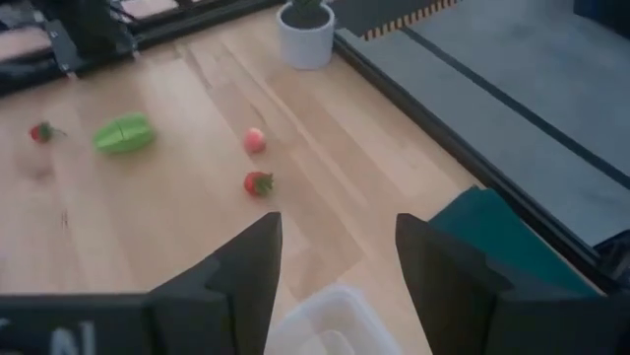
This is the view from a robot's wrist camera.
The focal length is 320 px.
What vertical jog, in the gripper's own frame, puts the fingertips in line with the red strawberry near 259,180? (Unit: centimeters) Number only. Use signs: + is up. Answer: -9.0
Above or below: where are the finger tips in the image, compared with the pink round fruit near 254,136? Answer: Below.
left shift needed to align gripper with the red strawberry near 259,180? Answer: Yep.
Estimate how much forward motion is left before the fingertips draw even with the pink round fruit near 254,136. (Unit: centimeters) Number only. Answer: 34.4
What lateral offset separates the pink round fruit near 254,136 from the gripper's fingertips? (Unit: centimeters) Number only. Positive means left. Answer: 9.5
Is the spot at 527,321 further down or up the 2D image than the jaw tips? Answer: Down.
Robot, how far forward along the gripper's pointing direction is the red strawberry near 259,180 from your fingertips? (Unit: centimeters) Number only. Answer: 27.6
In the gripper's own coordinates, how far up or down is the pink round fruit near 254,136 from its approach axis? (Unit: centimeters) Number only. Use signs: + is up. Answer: -5.1
